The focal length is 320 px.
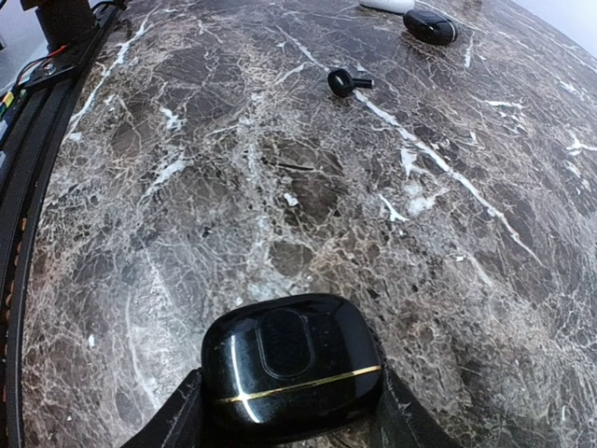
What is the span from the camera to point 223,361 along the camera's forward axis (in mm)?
85

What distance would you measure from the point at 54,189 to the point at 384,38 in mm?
280

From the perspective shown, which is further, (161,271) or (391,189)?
(391,189)

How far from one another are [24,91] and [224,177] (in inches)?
10.28

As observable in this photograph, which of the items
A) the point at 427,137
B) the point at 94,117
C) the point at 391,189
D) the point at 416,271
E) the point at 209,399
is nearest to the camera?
the point at 209,399

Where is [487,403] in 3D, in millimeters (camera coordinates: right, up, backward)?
(72, -65, -89)

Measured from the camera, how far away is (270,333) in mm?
88

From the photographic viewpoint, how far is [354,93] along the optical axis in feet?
0.622

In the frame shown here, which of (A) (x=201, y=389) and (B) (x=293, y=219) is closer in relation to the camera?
(A) (x=201, y=389)

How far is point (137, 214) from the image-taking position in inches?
5.50

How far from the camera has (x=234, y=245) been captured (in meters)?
0.130

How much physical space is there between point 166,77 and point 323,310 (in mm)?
208

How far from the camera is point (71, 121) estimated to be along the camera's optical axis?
189mm

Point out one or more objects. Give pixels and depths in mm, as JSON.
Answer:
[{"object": "closed black case", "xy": [290, 359], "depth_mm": 83}, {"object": "black earbud", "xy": [348, 82], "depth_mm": 182}]

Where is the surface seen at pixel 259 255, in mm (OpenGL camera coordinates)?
(-12, -12, -127)

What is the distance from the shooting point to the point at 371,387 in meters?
0.080

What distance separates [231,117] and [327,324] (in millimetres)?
135

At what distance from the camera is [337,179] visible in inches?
5.84
